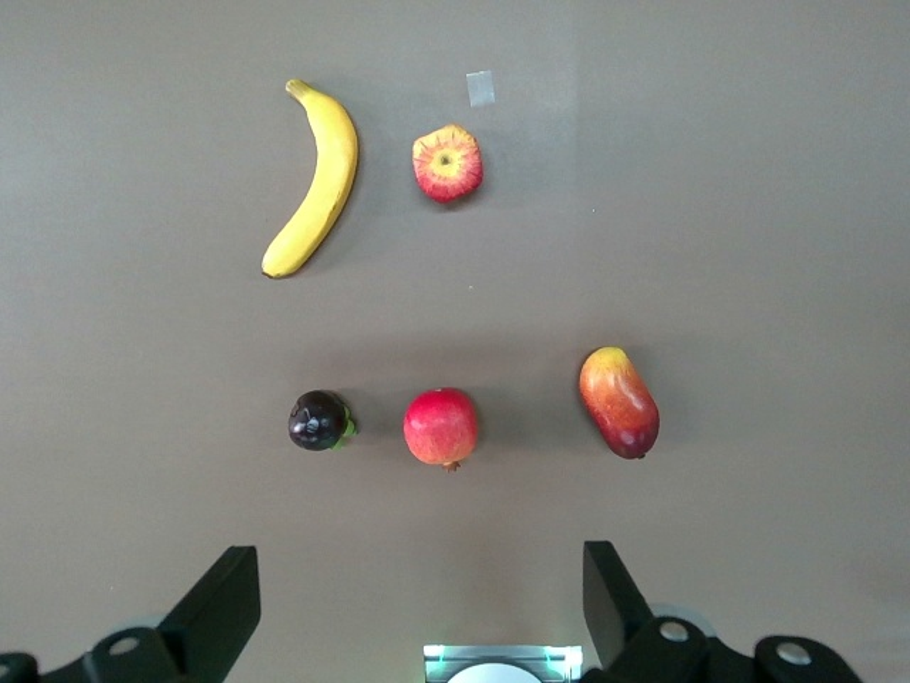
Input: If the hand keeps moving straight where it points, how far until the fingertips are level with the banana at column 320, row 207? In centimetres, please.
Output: About 37.9 centimetres.
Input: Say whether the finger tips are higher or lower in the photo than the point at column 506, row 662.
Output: In the photo, the finger tips appear higher than the point at column 506, row 662.
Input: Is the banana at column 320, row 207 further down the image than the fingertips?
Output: No.
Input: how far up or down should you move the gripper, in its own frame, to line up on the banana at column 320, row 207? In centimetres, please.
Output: It's 16.4 centimetres up in the gripper's frame.
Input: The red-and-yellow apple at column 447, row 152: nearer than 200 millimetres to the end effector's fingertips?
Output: No
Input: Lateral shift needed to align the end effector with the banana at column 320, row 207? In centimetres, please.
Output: Just about 12.4 centimetres left.
